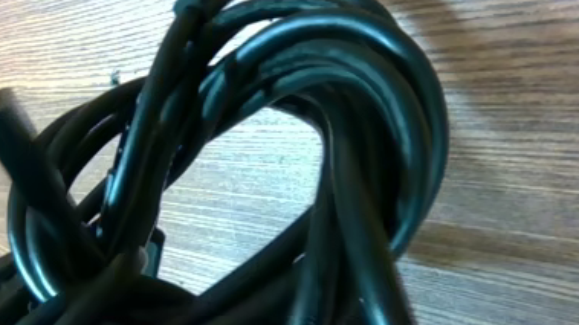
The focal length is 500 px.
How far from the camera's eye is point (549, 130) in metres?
0.147

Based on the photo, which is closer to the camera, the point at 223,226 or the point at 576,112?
the point at 576,112

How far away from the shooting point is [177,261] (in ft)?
0.856

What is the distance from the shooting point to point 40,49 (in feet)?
1.007

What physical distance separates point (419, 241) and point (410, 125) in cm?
7.2

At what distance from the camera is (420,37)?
16.5 cm

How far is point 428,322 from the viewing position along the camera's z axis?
0.179m

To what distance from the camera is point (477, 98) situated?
15.7cm

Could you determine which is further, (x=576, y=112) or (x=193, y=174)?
(x=193, y=174)

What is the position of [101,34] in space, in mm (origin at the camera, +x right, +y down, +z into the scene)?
(-101, -69, 266)

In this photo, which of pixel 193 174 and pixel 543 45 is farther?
pixel 193 174

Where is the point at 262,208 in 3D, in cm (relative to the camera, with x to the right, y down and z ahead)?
(-1.2, 2.0, 21.8)

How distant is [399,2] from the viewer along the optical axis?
0.167 m

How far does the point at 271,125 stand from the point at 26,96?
0.213 m

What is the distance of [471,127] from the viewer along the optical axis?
0.525 ft

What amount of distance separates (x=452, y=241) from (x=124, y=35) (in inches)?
7.39

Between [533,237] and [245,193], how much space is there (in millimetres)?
117

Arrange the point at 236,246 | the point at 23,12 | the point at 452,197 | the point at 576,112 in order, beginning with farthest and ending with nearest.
the point at 23,12 → the point at 236,246 → the point at 452,197 → the point at 576,112

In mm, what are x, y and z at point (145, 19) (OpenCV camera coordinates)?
(-70, -70, 242)

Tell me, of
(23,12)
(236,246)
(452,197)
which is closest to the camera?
(452,197)

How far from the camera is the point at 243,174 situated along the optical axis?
0.725 feet

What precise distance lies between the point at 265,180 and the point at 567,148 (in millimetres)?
113

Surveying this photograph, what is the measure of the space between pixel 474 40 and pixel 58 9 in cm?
23.7
